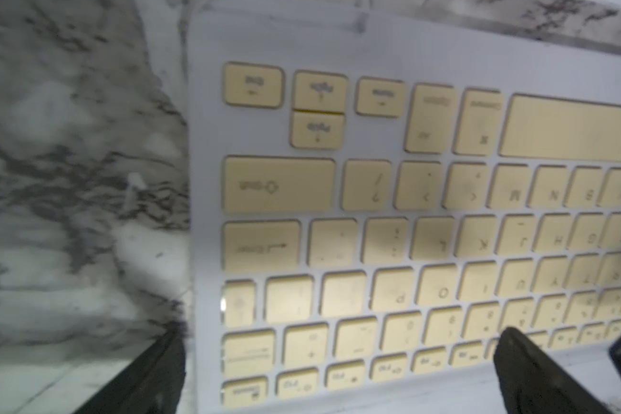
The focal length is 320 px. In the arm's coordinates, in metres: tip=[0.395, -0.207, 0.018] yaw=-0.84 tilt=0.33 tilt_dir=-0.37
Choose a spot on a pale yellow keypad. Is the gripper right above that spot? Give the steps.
Pale yellow keypad: pixel (482, 105)
Spot straight below the gripper: (328, 326)
Error right in the picture ≈ 0.047 m
Error up in the picture ≈ 0.063 m
Picture right, in the arm's axes = (cos(yaw), sin(yaw)) = (cos(-0.84), sin(-0.84)) = (0.667, -0.745)
Picture up, in the arm's axes = (-sin(yaw), cos(yaw)) = (0.745, 0.667)
Move = error right * picture right + error up * picture up = 0.047 * (0.667, -0.745) + 0.063 * (0.745, 0.667) = (0.078, 0.007) m
Target = tip + move = (0.395, -0.207) + (0.078, 0.007) = (0.473, -0.200) m
Length of the move = sqrt(0.078^2 + 0.007^2) = 0.078 m
Lined up (within 0.02 m)? 0.078 >= 0.02, so no
